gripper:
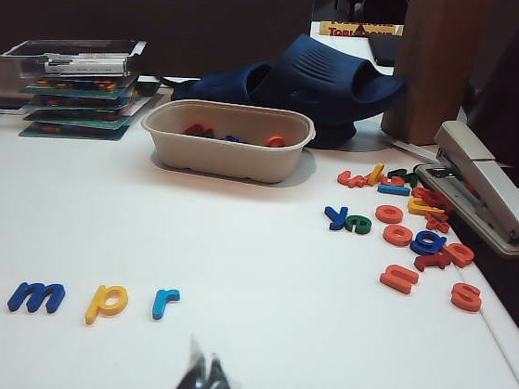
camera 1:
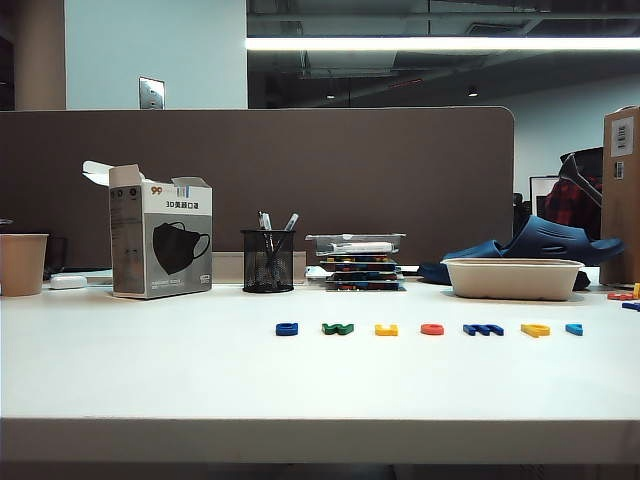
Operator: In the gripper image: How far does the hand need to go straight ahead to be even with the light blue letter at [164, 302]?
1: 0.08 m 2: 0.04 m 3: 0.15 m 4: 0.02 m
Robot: 3: 0.15 m
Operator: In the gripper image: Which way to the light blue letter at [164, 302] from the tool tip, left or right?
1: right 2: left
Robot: 2: left
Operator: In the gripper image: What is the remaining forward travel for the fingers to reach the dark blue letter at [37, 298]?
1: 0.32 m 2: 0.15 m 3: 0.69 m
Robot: 2: 0.15 m
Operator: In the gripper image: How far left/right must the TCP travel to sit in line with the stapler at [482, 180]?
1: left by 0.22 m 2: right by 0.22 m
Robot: 2: right by 0.22 m
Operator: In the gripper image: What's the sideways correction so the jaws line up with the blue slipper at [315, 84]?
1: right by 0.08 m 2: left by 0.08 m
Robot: 1: right by 0.08 m
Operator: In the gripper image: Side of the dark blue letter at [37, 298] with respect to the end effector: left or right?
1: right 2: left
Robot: 2: left
